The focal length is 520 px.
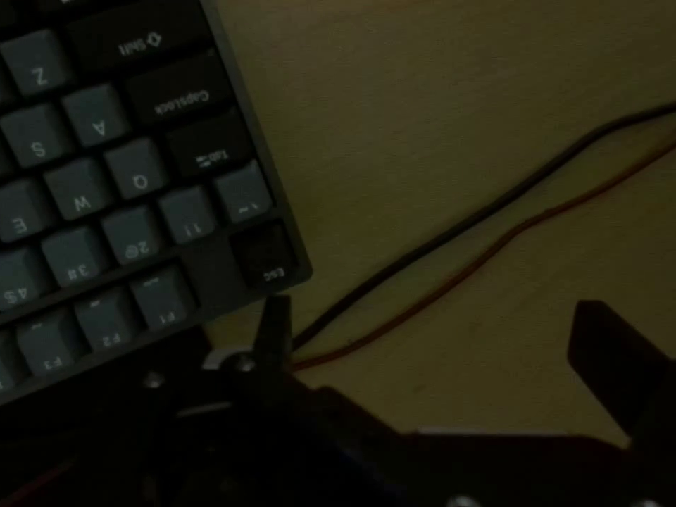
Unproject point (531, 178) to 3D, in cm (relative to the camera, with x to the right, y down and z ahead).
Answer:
(8.8, -3.4, 23.4)

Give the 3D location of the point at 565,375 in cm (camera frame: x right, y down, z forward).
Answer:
(12.0, 6.5, 27.3)

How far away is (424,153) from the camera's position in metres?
0.219

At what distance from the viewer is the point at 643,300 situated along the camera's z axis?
0.894 ft

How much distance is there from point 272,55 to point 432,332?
0.141m

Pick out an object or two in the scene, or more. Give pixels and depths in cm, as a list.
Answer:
- dark escape key (265, 253): 18.7 cm

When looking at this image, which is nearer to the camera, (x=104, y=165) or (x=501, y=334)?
(x=104, y=165)

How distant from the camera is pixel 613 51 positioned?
0.228 metres

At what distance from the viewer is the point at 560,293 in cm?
25.8

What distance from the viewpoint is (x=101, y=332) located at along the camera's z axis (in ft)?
0.574

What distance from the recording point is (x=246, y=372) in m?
0.112

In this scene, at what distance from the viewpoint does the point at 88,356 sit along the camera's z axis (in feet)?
0.582

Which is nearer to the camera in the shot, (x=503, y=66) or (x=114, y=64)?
(x=114, y=64)

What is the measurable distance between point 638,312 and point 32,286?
0.918ft

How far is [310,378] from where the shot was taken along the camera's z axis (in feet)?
0.769

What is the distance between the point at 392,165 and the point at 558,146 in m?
0.080

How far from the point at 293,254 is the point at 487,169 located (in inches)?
3.86

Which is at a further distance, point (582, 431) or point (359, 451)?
point (582, 431)
